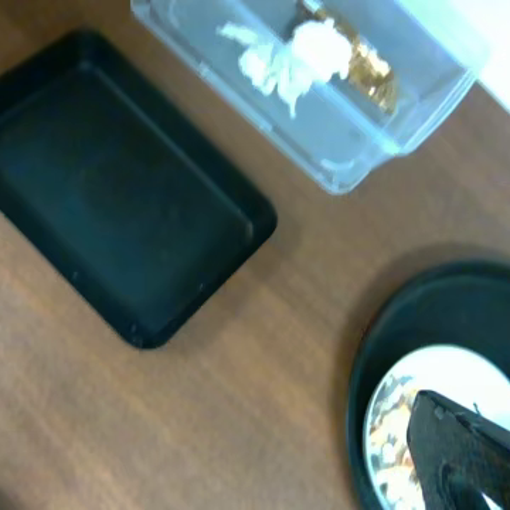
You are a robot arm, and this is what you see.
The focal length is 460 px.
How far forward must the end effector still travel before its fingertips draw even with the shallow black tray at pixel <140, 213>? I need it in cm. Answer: 34.0 cm
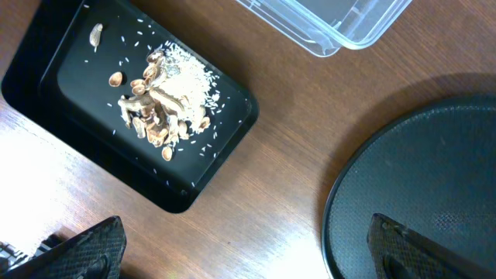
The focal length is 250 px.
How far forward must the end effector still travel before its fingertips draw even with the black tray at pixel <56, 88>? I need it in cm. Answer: 26.0 cm
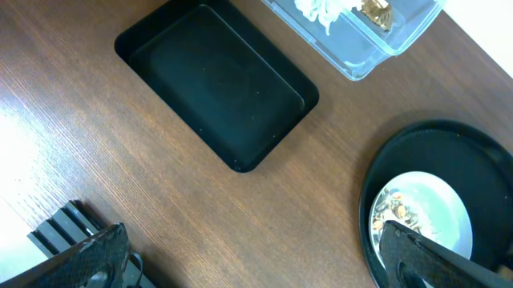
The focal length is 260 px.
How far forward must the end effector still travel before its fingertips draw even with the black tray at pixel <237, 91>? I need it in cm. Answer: 35.0 cm
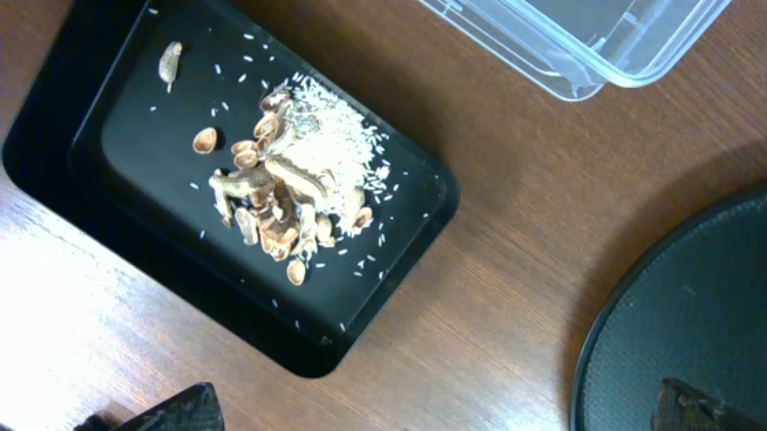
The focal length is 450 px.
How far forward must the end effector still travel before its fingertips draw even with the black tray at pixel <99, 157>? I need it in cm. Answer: 26.0 cm
